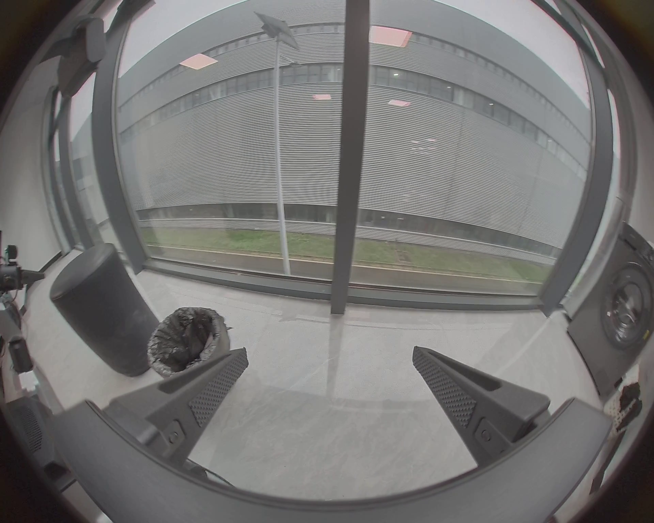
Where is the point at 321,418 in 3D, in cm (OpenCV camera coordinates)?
(-1.7, 47.0, 42.8)

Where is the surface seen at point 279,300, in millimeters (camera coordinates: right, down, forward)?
(-227, 184, 829)

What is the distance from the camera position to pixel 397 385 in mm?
510

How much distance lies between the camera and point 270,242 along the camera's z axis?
80.9 cm

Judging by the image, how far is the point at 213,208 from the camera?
0.744 m

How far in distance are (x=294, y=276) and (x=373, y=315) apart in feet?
1.405

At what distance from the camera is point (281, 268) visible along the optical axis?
88.2 cm

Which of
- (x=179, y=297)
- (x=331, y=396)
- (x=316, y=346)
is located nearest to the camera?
(x=331, y=396)

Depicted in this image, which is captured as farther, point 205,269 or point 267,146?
point 205,269

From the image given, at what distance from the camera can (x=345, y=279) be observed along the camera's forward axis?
0.653m

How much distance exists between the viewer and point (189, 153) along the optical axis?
60.0 centimetres

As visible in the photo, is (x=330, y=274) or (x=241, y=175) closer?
(x=241, y=175)

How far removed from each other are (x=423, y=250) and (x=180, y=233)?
1.296m

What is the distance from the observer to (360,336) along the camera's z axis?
0.679 metres

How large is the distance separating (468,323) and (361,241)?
67.4 centimetres

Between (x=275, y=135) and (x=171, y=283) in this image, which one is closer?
(x=275, y=135)

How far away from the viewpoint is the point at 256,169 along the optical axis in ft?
2.069

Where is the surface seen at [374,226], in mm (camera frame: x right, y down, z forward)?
(193, -143, 696)

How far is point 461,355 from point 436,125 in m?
0.884

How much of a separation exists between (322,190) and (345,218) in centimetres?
20.5

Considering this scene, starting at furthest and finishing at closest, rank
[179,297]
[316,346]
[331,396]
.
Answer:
[179,297], [316,346], [331,396]

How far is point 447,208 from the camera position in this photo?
60.4 centimetres

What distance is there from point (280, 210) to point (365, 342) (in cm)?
64.2
